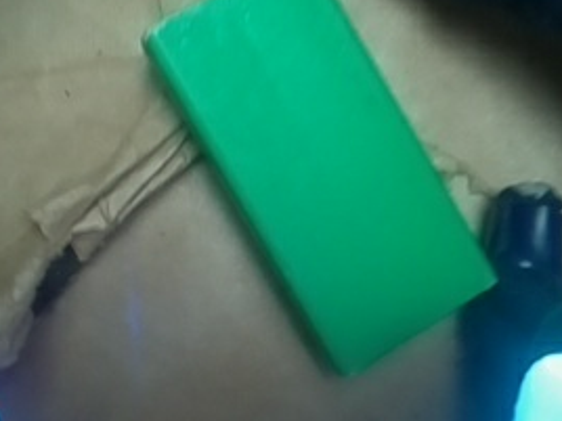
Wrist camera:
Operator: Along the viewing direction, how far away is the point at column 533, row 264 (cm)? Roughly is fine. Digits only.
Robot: 11
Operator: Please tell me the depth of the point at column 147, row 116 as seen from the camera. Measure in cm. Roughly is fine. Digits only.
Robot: 12
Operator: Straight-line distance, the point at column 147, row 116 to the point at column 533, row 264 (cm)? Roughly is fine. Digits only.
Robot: 7
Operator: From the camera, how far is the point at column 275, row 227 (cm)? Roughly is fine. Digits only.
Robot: 10
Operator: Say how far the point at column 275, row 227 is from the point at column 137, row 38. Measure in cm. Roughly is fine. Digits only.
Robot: 4
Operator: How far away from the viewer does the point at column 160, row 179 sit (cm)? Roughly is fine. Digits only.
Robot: 12
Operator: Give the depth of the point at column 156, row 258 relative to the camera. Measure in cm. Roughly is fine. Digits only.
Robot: 12
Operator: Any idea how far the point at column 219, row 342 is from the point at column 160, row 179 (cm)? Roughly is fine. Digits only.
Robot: 3
